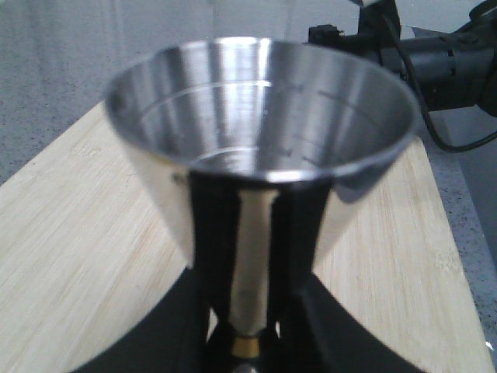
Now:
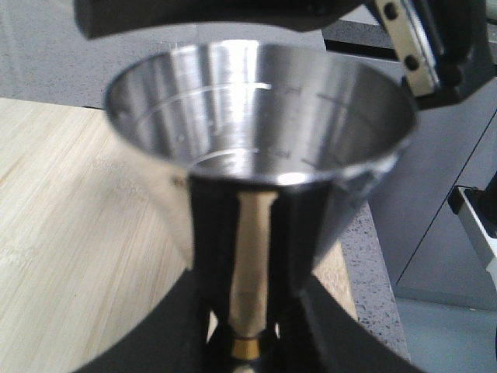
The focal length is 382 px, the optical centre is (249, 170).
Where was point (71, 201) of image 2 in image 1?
hidden
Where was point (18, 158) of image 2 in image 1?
hidden
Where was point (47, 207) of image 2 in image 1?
hidden
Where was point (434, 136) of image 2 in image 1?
out of view
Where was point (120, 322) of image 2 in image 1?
hidden
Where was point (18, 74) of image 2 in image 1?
hidden
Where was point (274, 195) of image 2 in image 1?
moved
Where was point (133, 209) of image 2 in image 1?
hidden
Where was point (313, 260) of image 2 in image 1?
on the gripper
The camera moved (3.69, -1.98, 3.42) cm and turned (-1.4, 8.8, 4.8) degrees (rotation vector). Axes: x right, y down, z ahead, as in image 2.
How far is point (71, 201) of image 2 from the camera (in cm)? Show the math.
Match in image 1: hidden, so can't triangulate
Estimated depth ~ 22.7 cm
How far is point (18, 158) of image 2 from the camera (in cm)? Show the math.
Match in image 1: hidden, so can't triangulate
Estimated depth ~ 25.1 cm
